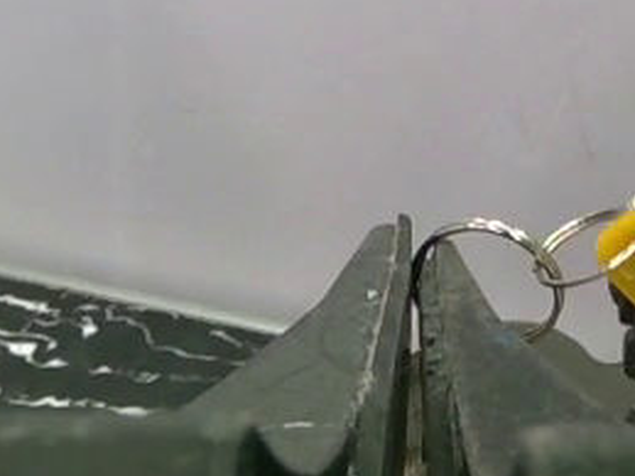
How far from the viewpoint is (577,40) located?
613 mm

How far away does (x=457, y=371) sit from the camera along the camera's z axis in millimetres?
91

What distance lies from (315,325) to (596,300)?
646 mm

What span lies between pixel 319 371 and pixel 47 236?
0.77m

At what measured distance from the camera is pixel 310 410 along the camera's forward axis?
0.08 meters

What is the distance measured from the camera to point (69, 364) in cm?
71.5

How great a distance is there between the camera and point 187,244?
2.601 feet

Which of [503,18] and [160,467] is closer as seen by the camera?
[160,467]

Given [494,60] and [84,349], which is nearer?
[494,60]

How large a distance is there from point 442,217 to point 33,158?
33.0 centimetres

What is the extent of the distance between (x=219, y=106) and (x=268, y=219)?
0.10 meters

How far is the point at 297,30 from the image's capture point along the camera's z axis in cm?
66.5

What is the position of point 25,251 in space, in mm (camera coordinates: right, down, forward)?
(-242, 10, 842)

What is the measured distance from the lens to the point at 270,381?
9.0 centimetres

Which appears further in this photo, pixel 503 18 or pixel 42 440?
pixel 503 18

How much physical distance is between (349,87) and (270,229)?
142mm

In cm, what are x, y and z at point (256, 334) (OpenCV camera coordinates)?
(-4.5, 7.3, 75.4)

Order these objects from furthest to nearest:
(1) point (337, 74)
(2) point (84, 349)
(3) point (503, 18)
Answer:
1. (2) point (84, 349)
2. (1) point (337, 74)
3. (3) point (503, 18)

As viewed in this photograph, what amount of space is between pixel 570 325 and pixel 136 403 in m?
0.32

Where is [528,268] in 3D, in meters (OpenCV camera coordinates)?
(0.158, 0.023, 0.711)

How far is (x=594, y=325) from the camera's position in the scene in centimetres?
72.7

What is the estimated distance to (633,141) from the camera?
639mm

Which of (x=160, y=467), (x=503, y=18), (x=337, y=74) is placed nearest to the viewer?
(x=160, y=467)
